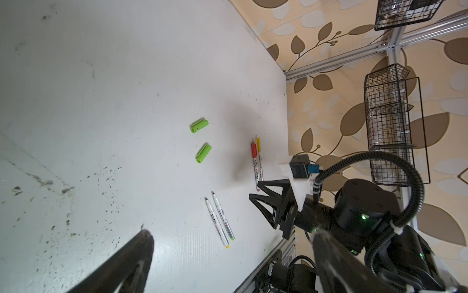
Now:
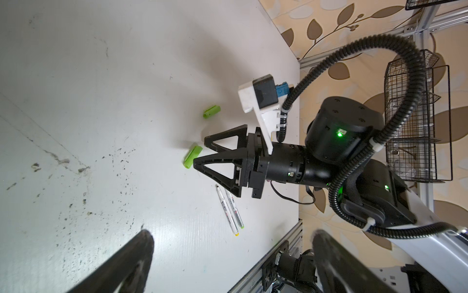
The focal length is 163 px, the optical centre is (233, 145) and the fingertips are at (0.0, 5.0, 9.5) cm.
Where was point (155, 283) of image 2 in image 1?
out of view
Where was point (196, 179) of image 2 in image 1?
[184, 193]
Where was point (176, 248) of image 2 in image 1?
[164, 265]
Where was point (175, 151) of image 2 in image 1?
[163, 166]
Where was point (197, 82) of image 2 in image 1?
[185, 98]
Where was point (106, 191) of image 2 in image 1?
[91, 210]
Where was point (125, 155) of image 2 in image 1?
[111, 173]
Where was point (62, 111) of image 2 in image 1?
[46, 133]
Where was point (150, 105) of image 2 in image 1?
[137, 123]
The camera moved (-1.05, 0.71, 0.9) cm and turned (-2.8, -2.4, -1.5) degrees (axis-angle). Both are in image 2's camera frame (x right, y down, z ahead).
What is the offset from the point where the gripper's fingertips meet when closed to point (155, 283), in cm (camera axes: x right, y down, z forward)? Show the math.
In image 1: out of view, so can't triangulate
Estimated depth ≈ 22.7 cm
Right of the camera ≈ -10.8 cm
Down from the camera ≈ 18.0 cm
From the fingertips = (right, down, depth) - fingertips = (-10.8, 18.0, 22.7) - (0.0, 5.0, 9.5) = (-10.8, 13.0, 13.2) cm
Would closing now pinch that exact spot? no
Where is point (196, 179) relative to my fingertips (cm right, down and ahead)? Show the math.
In image 1: (184, 193)
Lens distortion: small
Corrected for the turn = (184, 193) rotated by (2.8, 2.4, 1.5) degrees = (191, 183)
Parallax in x = 191 - 196 = -5 px, too small to triangulate
Estimated depth ≈ 28.6 cm
Right of the camera ≈ -6.4 cm
Down from the camera ≈ 5.4 cm
From the fingertips = (right, down, depth) - fingertips = (-6.4, 5.4, 28.6) - (0.0, 5.0, 9.5) = (-6.4, 0.4, 19.1) cm
Would closing now pinch that exact spot? no
